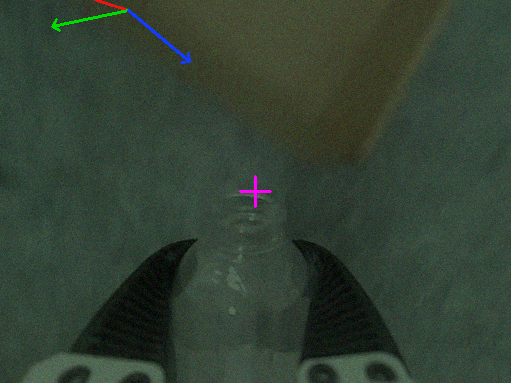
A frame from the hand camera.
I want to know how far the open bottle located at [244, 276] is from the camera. about 4.6 in
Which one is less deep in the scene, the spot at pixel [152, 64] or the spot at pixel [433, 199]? the spot at pixel [152, 64]
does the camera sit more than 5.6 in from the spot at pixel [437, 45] yes
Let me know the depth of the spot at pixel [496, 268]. about 9.9 in
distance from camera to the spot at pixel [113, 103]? about 6.8 in
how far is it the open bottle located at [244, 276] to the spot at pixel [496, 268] about 8.6 in
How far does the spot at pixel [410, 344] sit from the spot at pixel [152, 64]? about 8.7 in
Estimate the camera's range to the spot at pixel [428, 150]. about 9.3 in
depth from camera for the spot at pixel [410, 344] about 9.0 in
